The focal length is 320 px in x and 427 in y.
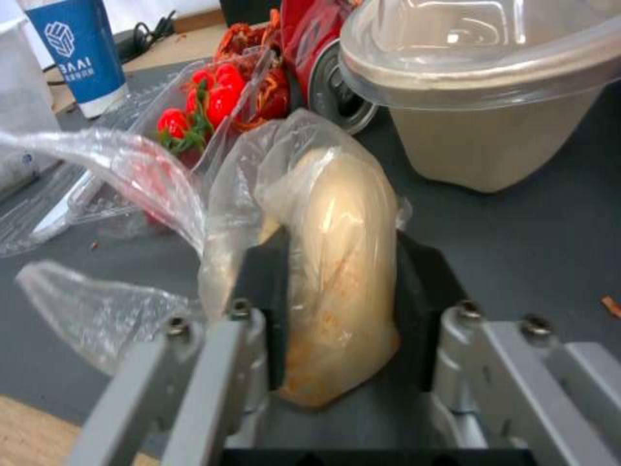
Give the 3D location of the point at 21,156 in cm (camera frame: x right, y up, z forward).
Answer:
(-27.8, 5.5, 29.9)

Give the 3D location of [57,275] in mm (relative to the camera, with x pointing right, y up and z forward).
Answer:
(-174, -22, 213)

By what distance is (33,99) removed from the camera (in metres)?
0.31

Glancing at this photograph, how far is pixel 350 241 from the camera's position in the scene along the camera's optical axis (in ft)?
0.34

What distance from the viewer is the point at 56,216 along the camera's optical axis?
26.9 cm

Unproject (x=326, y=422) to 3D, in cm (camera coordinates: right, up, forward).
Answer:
(0.6, -5.9, 13.0)

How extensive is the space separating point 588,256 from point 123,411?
0.629 ft

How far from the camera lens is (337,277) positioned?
4.02 inches

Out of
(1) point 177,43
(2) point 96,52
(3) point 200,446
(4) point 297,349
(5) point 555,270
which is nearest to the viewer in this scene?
(3) point 200,446

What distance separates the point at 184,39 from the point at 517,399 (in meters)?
0.69

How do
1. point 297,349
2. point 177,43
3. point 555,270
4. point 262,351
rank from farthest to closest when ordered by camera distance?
point 177,43, point 555,270, point 297,349, point 262,351

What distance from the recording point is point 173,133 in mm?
262

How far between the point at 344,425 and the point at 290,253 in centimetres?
6.1

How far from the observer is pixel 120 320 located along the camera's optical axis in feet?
0.54

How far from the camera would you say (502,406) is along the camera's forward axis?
6.5 cm

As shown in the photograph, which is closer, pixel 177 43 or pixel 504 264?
pixel 504 264

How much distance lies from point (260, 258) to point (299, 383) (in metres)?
0.03

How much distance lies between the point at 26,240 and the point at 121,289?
5.84 inches

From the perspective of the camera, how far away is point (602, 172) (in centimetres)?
18.0

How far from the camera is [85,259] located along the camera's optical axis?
0.23 metres

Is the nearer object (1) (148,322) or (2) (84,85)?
(1) (148,322)

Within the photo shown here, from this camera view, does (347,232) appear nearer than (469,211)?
Yes

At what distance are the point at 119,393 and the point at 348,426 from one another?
9.1cm
